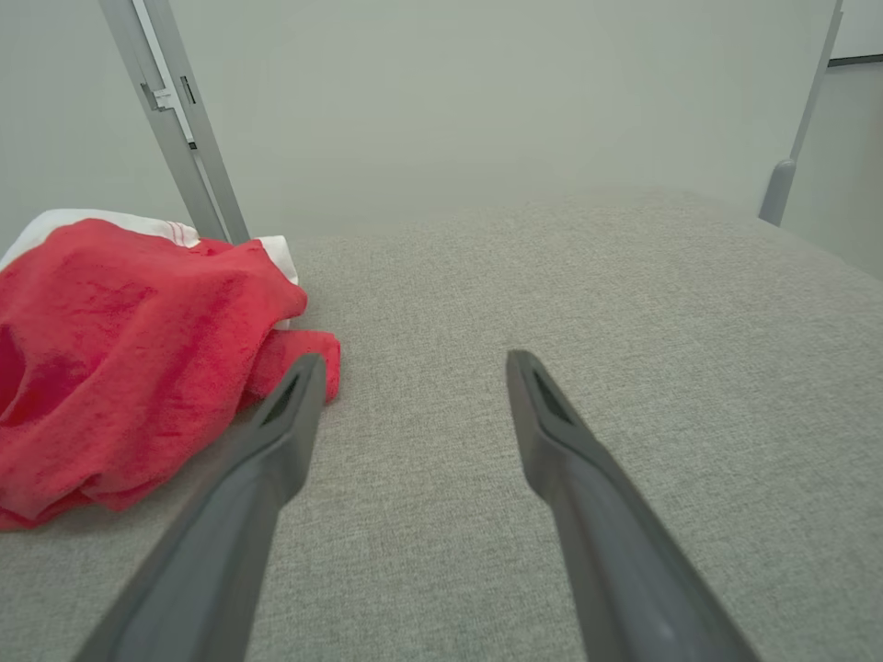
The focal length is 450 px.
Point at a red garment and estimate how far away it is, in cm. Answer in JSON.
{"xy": [78, 384], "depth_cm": 18.1}
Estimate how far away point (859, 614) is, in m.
0.139
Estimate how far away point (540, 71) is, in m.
0.648
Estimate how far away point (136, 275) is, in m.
0.191
